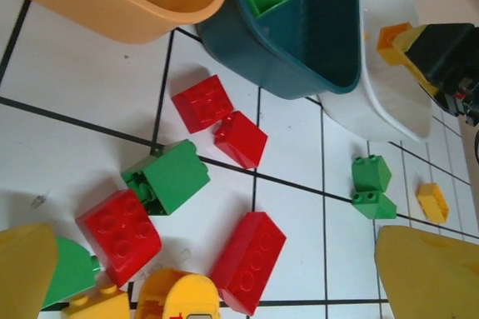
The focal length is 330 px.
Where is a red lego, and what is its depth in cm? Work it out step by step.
Pixel: (241, 272)
Opposite edges: (226, 303), (269, 218)
Span in pixels = √((269 − 226)² + (303 − 218)²) = 95 px
Physical span ≈ 6.7 cm
Distance = focal length × physical span ÷ span in pixels = 330 × 6.7 ÷ 95 = 23.3 cm
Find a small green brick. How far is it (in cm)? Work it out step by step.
Pixel: (372, 204)
Opposite edges: (352, 204), (394, 204)
Span in pixels = 394 − 352 = 42 px
Physical span ≈ 4.5 cm
Distance = focal length × physical span ÷ span in pixels = 330 × 4.5 ÷ 42 = 35.4 cm
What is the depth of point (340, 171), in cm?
36.8
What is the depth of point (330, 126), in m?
0.376
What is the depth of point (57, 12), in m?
0.207
